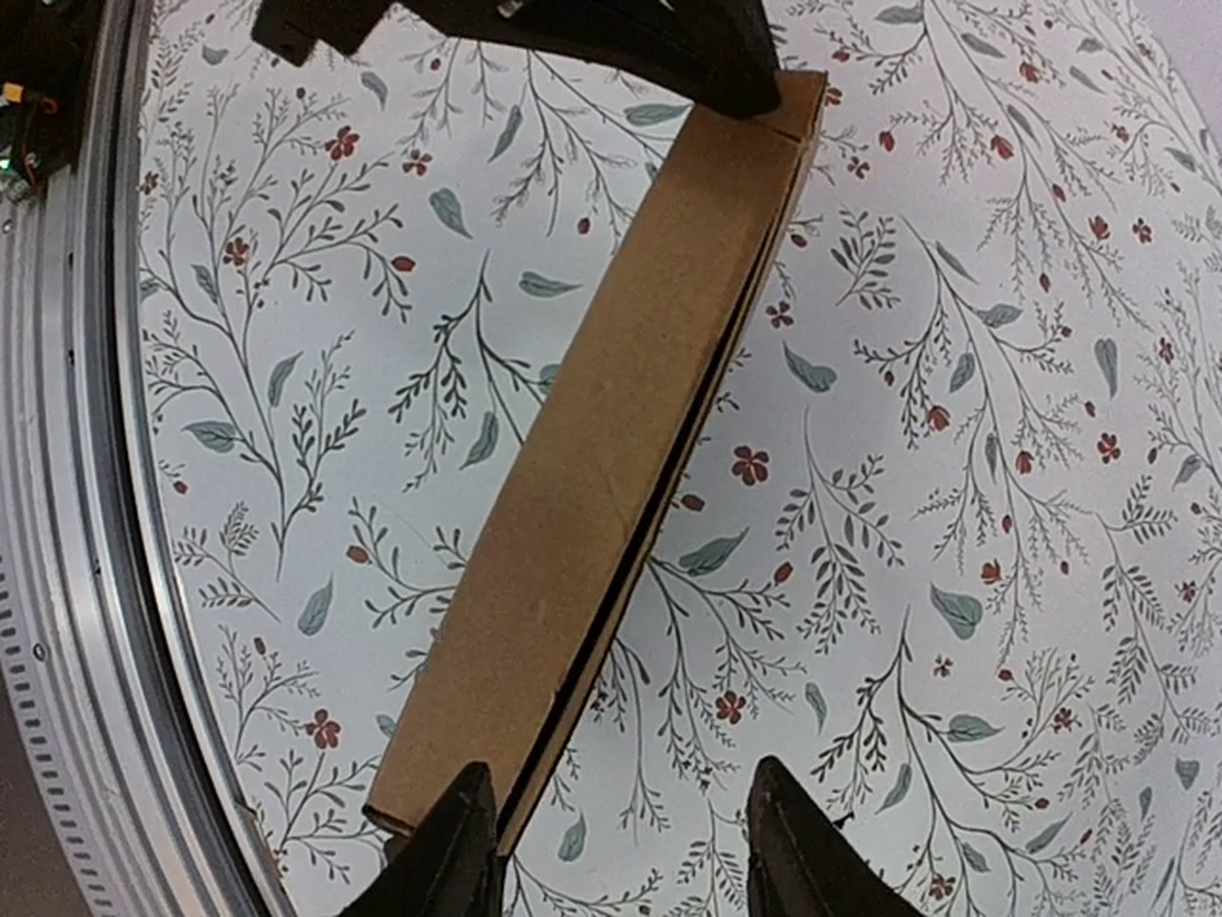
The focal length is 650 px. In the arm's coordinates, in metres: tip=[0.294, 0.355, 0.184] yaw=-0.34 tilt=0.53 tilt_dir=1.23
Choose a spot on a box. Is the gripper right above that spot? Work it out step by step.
Box: pixel (569, 530)
Spot straight below the gripper: (619, 622)
Gap right in the picture ≈ -0.009 m
Gap up in the picture ≈ 0.041 m
Picture right, in the arm's axes = (cos(yaw), sin(yaw)) = (cos(-0.34), sin(-0.34)) = (0.943, -0.333)
Picture up, in the arm's axes = (-sin(yaw), cos(yaw)) = (0.333, 0.943)
Move = gap right × picture right + gap up × picture up = -0.009 × (0.943, -0.333) + 0.041 × (0.333, 0.943) = (0.005, 0.042) m
Target = tip + move = (0.294, 0.355) + (0.005, 0.042) = (0.299, 0.397) m
Distance to move = √(0.005² + 0.042²) = 0.042 m
Lined up (within 0.02 m)? 0.042 ≥ 0.02, so no
